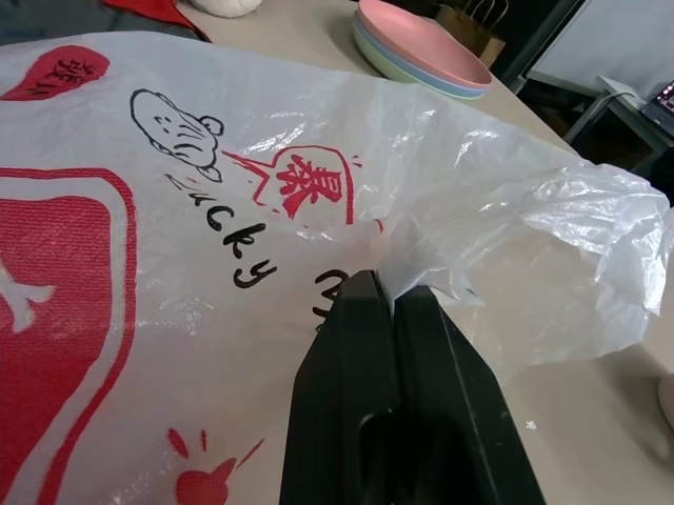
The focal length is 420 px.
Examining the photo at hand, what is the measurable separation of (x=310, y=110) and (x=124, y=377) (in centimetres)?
11.0

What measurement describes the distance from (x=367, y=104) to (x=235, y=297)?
9.3 centimetres

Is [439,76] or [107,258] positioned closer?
[107,258]

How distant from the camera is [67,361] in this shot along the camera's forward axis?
0.285ft

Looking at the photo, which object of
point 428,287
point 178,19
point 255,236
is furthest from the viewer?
point 178,19

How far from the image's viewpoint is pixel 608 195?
118 millimetres

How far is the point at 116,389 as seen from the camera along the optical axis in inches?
3.59

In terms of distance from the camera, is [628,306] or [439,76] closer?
[628,306]

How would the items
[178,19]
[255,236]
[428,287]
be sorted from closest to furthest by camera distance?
[428,287] < [255,236] < [178,19]

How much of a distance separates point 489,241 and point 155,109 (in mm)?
106

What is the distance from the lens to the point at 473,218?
0.399 ft

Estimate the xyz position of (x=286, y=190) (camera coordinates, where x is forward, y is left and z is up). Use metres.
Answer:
(0.136, 0.016, 0.020)

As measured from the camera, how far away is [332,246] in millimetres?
124

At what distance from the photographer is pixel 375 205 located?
0.447 ft

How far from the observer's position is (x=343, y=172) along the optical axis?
0.145m

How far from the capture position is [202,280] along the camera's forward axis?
4.14 inches

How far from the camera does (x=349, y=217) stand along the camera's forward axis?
133 millimetres

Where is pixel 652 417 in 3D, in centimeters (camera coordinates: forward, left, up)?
(31.0, -23.6, -12.3)

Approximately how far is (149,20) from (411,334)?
0.373 metres

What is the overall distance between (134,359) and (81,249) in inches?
1.06

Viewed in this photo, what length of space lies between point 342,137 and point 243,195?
4.8 centimetres

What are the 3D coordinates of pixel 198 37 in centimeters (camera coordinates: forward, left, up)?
(35.6, 12.0, 18.7)

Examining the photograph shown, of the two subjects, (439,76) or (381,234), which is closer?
(381,234)
